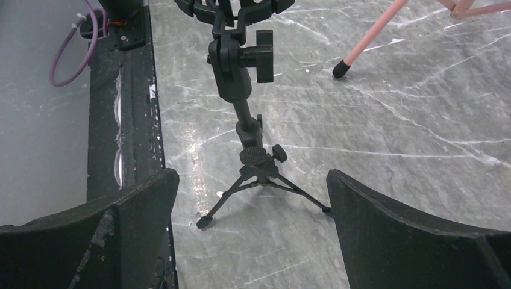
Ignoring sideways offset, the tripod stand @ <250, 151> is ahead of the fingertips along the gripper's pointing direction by 2.2 inches.
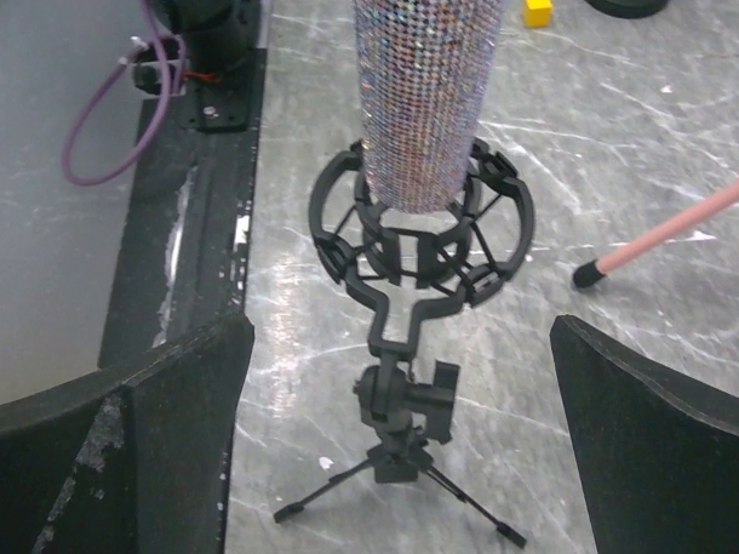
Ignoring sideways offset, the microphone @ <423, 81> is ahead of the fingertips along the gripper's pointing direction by 1.7 inches.
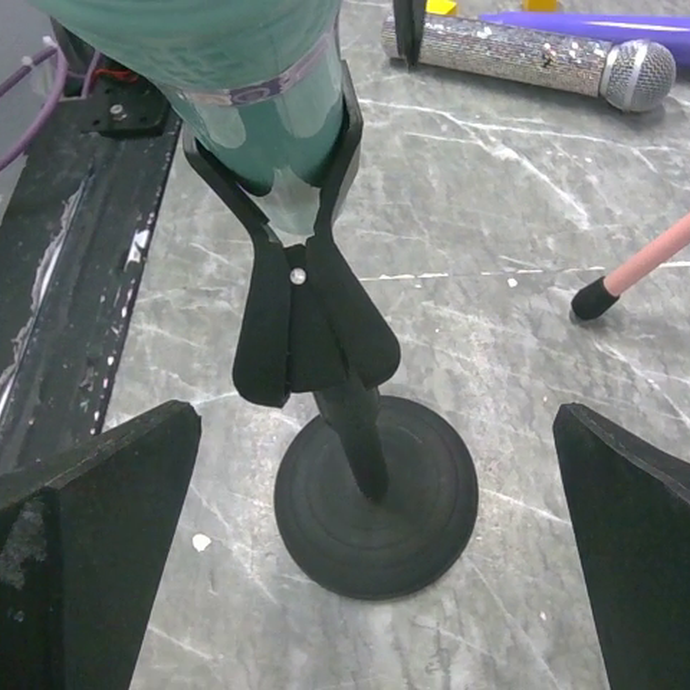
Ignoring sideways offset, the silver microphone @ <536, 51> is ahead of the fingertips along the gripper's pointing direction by 15.5 inches.
